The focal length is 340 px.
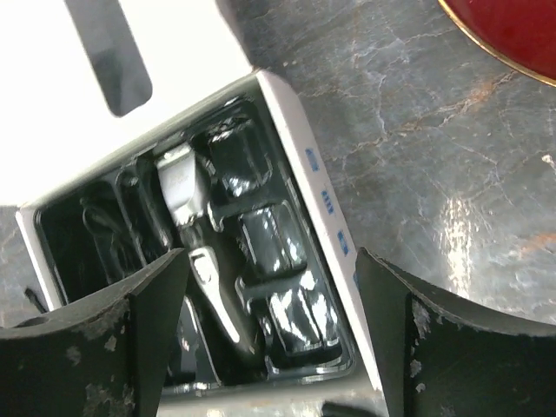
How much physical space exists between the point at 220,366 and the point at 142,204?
0.454ft

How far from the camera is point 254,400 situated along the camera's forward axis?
245mm

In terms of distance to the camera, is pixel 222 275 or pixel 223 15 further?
pixel 222 275

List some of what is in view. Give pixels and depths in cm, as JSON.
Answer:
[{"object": "black tray", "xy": [65, 234], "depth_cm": 30.3}, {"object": "slim clipper", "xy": [198, 252], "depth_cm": 25.3}]

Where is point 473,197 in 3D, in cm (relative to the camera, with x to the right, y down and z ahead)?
(13.0, -0.8, 22.2)

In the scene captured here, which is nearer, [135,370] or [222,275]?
[135,370]

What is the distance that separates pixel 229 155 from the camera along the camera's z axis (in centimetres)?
23.3

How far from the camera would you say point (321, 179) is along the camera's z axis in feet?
0.732

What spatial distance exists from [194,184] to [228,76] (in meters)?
0.081

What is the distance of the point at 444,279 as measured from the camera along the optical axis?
235 mm

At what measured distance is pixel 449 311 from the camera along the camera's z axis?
7.9 cm

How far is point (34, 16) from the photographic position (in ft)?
0.826

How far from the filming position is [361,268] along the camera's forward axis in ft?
0.459

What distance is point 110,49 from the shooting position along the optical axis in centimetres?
23.6

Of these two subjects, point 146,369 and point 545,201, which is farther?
point 545,201

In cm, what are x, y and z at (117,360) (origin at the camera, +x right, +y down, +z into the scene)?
(-3.9, 3.7, 8.2)

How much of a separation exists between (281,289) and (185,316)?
86 mm

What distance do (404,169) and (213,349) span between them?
19.3cm
